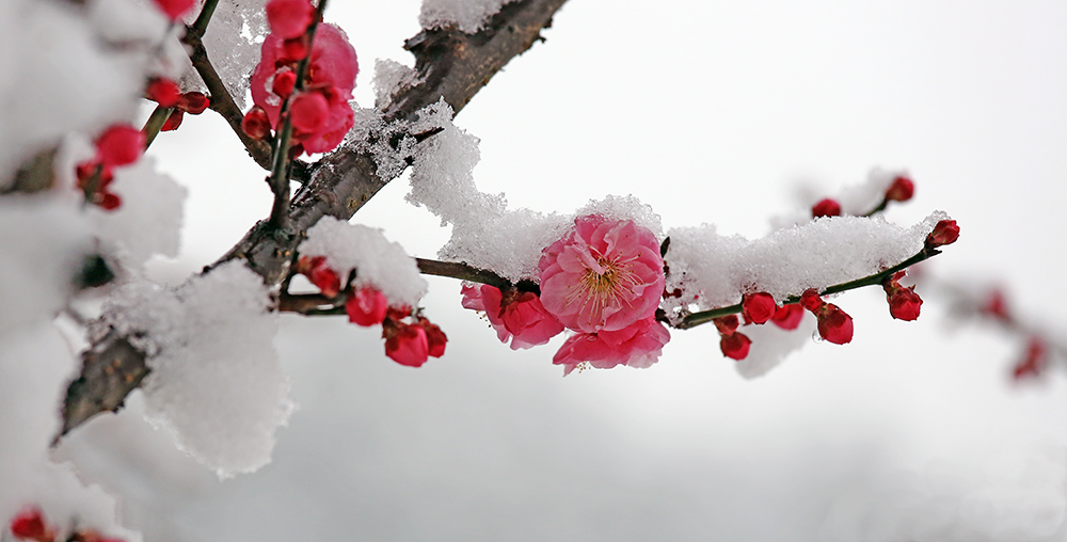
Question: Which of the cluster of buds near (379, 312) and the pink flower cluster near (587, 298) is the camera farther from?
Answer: The pink flower cluster

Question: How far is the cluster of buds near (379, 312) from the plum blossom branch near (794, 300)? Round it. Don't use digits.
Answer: Ten centimetres

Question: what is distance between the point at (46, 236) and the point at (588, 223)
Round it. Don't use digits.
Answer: Ten centimetres

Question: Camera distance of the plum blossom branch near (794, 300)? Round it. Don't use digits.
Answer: Eighteen centimetres

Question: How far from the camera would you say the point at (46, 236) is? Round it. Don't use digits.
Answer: Twelve centimetres

